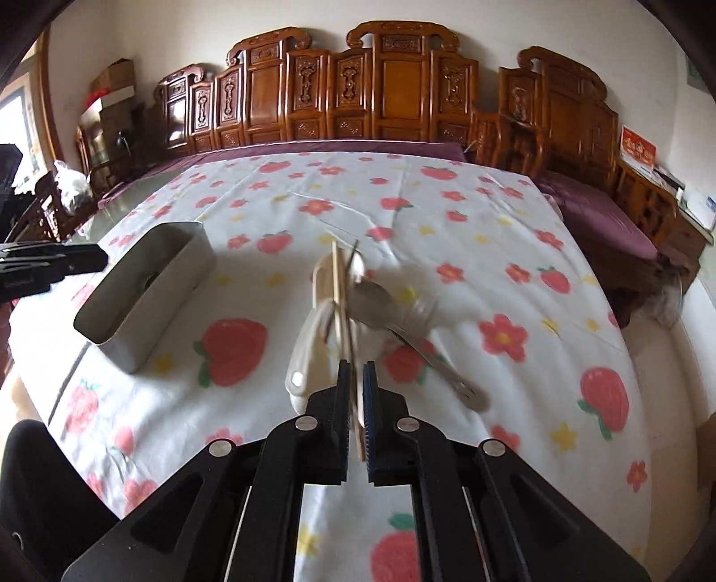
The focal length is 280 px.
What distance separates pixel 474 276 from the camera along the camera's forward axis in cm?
30.1

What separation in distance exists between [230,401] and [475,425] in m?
0.20

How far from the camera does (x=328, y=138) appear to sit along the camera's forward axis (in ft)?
3.88

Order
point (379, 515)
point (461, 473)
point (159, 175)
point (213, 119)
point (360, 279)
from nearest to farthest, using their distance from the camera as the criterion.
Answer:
point (461, 473), point (379, 515), point (360, 279), point (159, 175), point (213, 119)

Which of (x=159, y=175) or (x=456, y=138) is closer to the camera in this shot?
(x=159, y=175)

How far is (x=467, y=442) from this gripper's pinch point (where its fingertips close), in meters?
0.12

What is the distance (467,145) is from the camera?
104.5cm

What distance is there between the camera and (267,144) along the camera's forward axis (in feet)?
3.92

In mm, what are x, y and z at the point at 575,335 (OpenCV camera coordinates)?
(246, 37, 236)

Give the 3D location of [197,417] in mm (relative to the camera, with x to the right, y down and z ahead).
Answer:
(-137, 99, 195)

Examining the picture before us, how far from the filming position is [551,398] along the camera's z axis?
0.19 metres

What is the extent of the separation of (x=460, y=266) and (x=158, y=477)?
0.39 m

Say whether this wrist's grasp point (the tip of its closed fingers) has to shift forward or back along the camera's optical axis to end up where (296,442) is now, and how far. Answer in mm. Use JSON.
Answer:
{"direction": "back", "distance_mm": 61}

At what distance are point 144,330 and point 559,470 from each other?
410 millimetres

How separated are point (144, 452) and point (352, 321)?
9.29 inches

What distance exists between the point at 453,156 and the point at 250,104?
1.09 metres

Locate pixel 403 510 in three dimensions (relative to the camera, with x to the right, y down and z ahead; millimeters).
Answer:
(32, 142, 147)

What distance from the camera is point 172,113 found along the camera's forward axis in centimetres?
120.3

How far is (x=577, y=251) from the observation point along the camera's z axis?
341 millimetres

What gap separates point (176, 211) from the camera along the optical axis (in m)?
0.48

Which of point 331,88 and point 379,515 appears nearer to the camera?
point 379,515

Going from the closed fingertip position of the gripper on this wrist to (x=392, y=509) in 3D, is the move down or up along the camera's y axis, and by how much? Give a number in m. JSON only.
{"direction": "down", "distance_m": 0.105}

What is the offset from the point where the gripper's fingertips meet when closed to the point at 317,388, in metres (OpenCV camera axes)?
(-0.030, 0.027, 0.066)

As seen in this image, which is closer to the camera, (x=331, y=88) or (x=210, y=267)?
(x=210, y=267)

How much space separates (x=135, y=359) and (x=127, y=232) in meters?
0.43

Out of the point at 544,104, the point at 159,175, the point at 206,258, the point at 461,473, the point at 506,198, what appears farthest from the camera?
the point at 544,104

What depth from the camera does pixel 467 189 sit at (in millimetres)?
473
